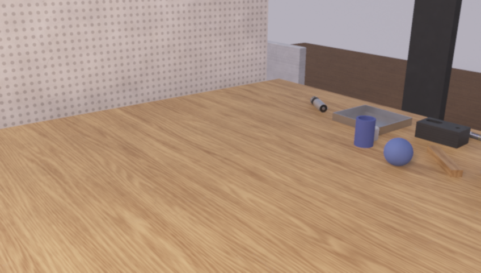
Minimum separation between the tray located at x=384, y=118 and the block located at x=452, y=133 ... 1.5 in
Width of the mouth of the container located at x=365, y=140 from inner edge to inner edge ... 1.0 in
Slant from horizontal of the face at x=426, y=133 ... 90°
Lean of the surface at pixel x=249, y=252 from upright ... 90°
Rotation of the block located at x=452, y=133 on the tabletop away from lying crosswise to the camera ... 49°
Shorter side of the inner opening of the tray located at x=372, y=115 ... 3.7 in
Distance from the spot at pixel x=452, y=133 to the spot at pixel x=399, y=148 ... 6.1 in
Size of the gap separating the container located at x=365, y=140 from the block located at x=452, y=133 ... 3.6 in
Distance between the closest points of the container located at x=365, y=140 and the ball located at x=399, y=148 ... 2.2 in
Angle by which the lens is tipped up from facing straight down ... 71°
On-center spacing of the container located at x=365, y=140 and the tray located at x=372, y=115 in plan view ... 5.1 in
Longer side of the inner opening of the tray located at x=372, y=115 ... 4.2 in
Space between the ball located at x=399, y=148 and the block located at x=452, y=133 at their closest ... 4.6 in
